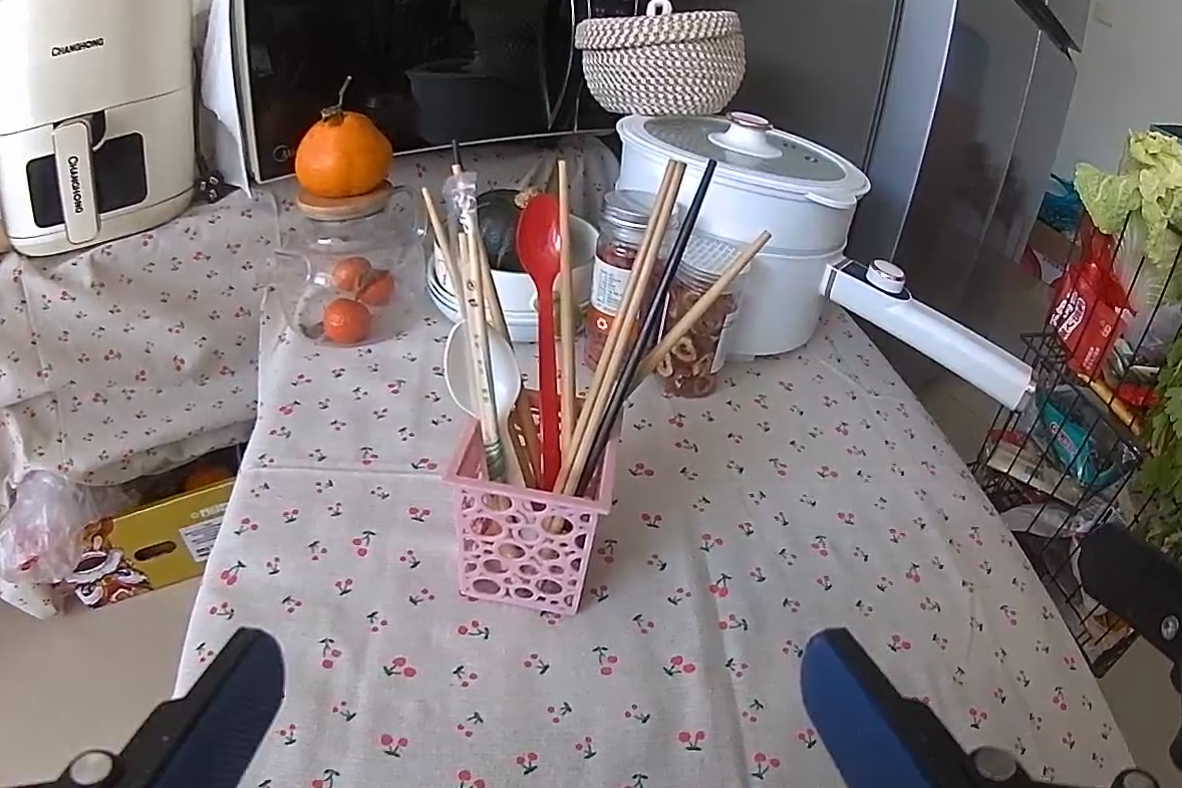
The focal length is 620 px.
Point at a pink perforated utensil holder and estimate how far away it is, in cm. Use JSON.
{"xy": [525, 546], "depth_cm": 30.6}
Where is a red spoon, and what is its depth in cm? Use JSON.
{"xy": [536, 224], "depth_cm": 30.5}
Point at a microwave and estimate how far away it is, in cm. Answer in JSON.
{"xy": [447, 25], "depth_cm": 50.0}
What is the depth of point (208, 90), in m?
0.490
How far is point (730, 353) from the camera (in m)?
0.523
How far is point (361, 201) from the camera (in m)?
0.457
